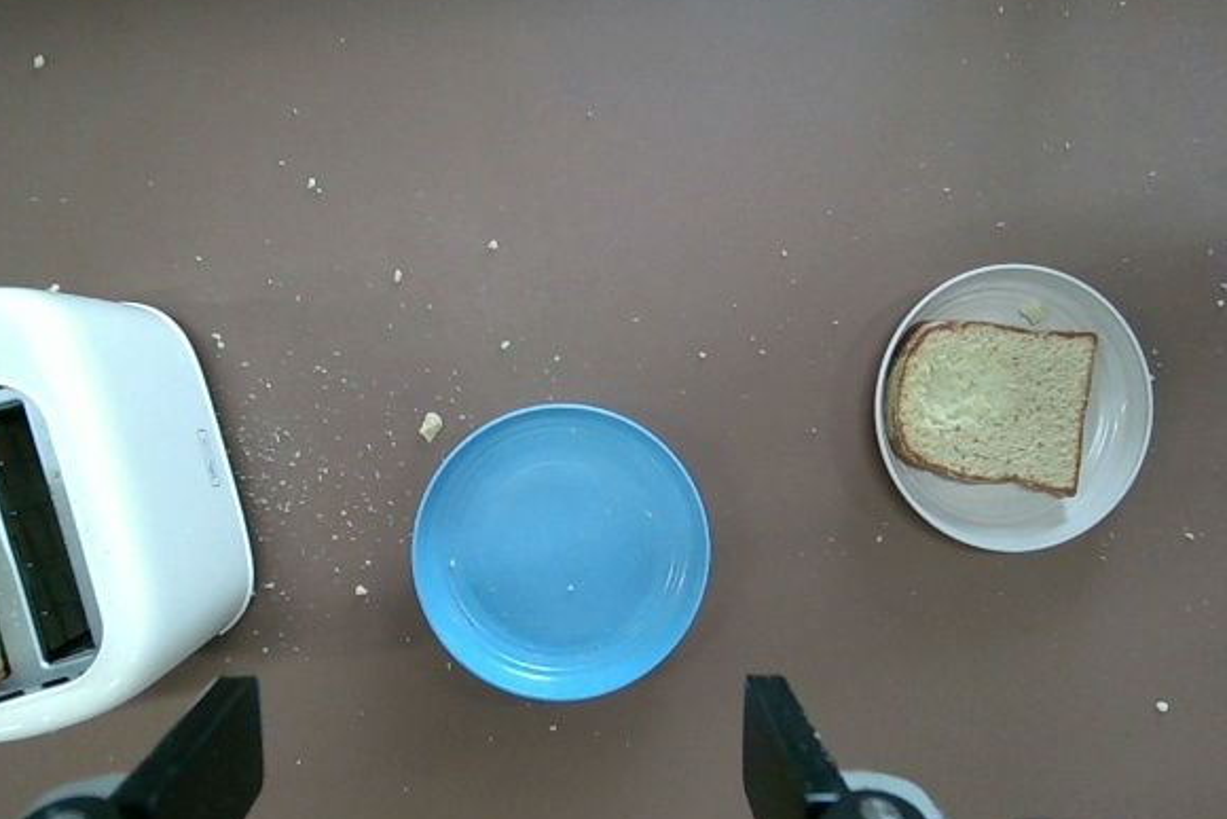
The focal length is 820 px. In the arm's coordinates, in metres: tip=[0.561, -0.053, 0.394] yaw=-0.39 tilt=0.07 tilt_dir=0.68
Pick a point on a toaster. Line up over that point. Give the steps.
Toaster: at (64, 405)
Going straight down, the gripper lands at: (524, 461)
Offset right in the picture ≈ -0.221 m
Offset up in the picture ≈ 0.051 m
Picture right, in the arm's axes = (cos(yaw), sin(yaw)) = (cos(-0.39), sin(-0.39)) = (0.925, -0.380)
Picture up, in the arm's axes = (-sin(yaw), cos(yaw)) = (0.380, 0.925)
Move = offset right × picture right + offset up × picture up = -0.221 × (0.925, -0.380) + 0.051 × (0.380, 0.925) = (-0.185, 0.131) m
Goal = tip + move = (0.561, -0.053) + (-0.185, 0.131) = (0.376, 0.078) m
Distance to move = √((-0.185)² + 0.131²) = 0.227 m
Lined up to begin with (within 0.02 m)? 0.227 ≥ 0.02, so no
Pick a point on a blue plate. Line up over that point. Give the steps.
Blue plate: at (561, 534)
Going straight down, the gripper lands at: (524, 461)
Offset right in the picture ≈ 0.024 m
Offset up in the picture ≈ -0.052 m
Picture right, in the arm's axes = (cos(yaw), sin(yaw)) = (cos(-0.39), sin(-0.39)) = (0.925, -0.380)
Picture up, in the arm's axes = (-sin(yaw), cos(yaw)) = (0.380, 0.925)
Move = offset right × picture right + offset up × picture up = 0.024 × (0.925, -0.380) + (-0.052) × (0.380, 0.925) = (0.002, -0.057) m
Goal = tip + move = (0.561, -0.053) + (0.002, -0.057) = (0.563, -0.110) m
Distance to move = √(0.002² + (-0.057)²) = 0.057 m
Lined up to begin with (within 0.02 m)? 0.057 ≥ 0.02, so no
